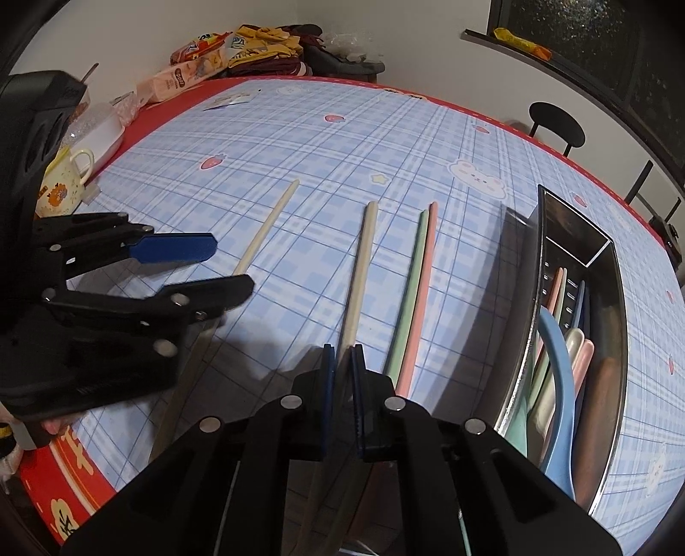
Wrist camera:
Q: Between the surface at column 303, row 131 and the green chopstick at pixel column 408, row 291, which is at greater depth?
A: It would be the surface at column 303, row 131.
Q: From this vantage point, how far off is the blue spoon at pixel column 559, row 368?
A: Depth: 89mm.
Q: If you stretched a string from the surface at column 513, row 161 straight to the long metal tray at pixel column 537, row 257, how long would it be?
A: Roughly 238mm in a straight line.
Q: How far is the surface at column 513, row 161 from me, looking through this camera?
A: Roughly 265mm.
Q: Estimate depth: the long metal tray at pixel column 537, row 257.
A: It's about 120mm away.
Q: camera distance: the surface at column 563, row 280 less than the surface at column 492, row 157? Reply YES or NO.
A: YES
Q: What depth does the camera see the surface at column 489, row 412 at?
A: Close to 92mm.
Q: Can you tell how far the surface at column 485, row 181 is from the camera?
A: It's 227mm away.
